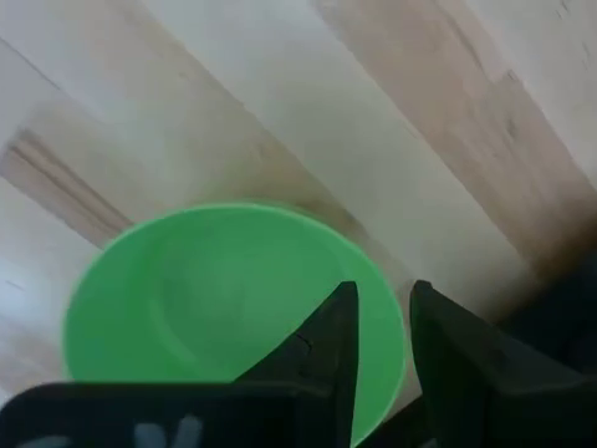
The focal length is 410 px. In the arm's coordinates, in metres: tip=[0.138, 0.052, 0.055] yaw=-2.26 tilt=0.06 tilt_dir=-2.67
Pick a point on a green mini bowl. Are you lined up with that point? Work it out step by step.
Green mini bowl: at (207, 284)
Going straight down, the gripper lands at: (359, 203)
Gap right in the picture ≈ -0.068 m
Gap up in the picture ≈ -0.031 m
Picture right, in the arm's axes = (cos(yaw), sin(yaw)) = (cos(-2.26), sin(-2.26)) = (-0.636, -0.772)
Picture up, in the arm's axes = (-sin(yaw), cos(yaw)) = (0.772, -0.636)
Move = gap right × picture right + gap up × picture up = -0.068 × (-0.636, -0.772) + (-0.031) × (0.772, -0.636) = (0.019, 0.072) m
New position = tip + move = (0.138, 0.052) + (0.019, 0.072) = (0.157, 0.124) m
Length of the move = √(0.019² + 0.072²) = 0.074 m
Lined up (within 0.02 m)? 0.074 ≥ 0.02, so no
